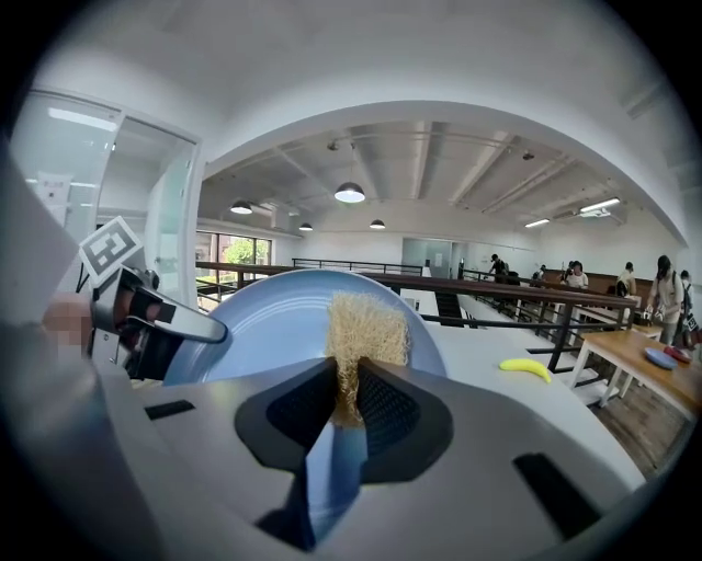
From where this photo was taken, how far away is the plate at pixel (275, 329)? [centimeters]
~18.7 cm
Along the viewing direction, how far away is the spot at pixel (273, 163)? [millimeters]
~3681 mm
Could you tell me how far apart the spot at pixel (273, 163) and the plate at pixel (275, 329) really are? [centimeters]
~508.6 cm
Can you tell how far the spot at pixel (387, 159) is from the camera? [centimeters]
~372.9 cm
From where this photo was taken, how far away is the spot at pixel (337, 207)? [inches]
~254.9 in
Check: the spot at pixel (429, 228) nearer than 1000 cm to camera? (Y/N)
Y
